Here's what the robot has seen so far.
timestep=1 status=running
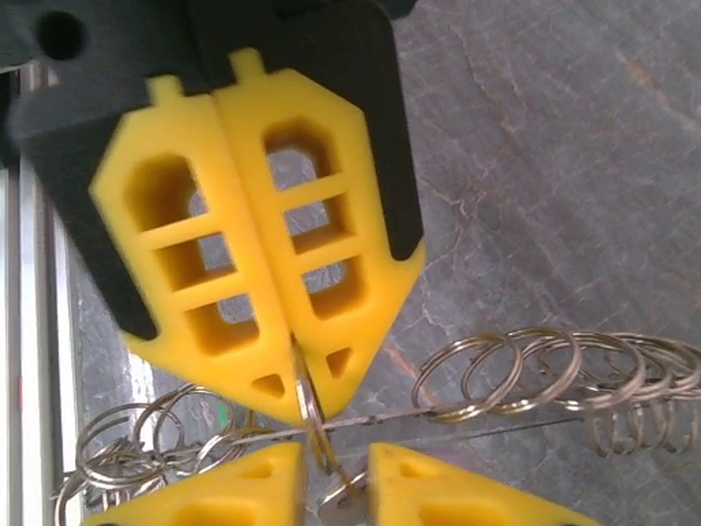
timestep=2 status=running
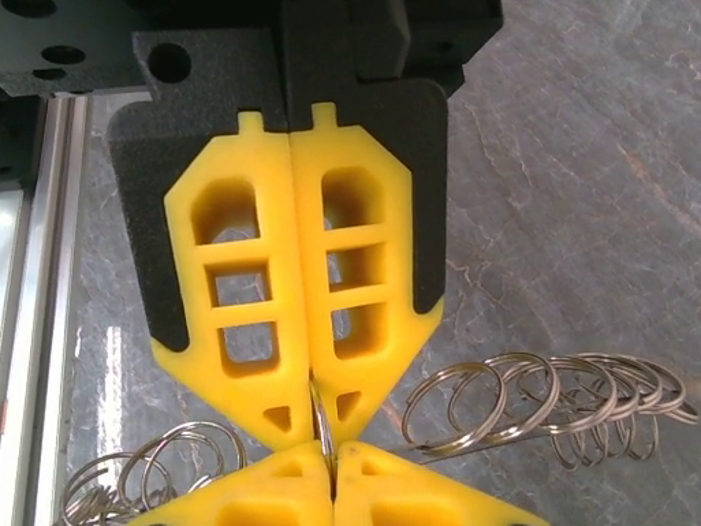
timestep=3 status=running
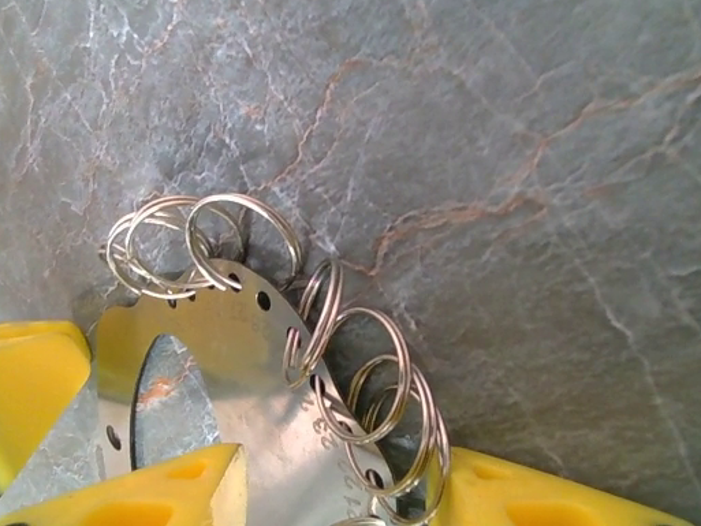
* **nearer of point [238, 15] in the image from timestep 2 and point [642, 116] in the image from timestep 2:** point [238, 15] in the image from timestep 2
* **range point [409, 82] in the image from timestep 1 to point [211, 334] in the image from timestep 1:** 32 centimetres
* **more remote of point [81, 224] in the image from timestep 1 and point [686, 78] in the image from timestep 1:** point [686, 78] in the image from timestep 1
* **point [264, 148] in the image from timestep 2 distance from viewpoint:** 8 centimetres
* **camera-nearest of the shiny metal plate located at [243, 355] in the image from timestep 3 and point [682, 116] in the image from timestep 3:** point [682, 116] in the image from timestep 3
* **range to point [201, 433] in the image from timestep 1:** 28 centimetres
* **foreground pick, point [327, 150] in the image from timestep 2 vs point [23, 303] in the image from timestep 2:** point [327, 150] in the image from timestep 2
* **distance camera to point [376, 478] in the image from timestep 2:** 8 centimetres
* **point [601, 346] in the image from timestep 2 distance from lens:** 32 centimetres
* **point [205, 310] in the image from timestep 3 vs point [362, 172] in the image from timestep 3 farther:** point [205, 310] in the image from timestep 3
